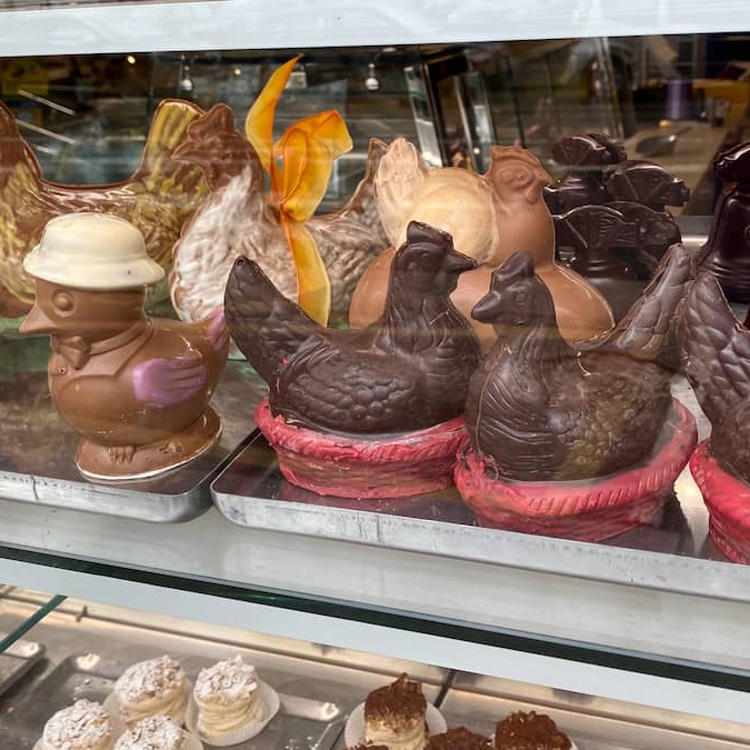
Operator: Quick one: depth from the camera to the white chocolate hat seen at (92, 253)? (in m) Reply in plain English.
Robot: The white chocolate hat seen at (92, 253) appears at a camera distance of 0.768 m.
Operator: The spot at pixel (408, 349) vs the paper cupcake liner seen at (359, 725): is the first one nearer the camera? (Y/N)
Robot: Y
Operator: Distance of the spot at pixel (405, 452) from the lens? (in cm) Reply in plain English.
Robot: The spot at pixel (405, 452) sits 76.5 cm from the camera.
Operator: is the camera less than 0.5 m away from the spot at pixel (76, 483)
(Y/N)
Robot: N
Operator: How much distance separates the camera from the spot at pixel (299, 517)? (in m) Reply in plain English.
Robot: Relative to the camera, the spot at pixel (299, 517) sits at a depth of 0.771 m.
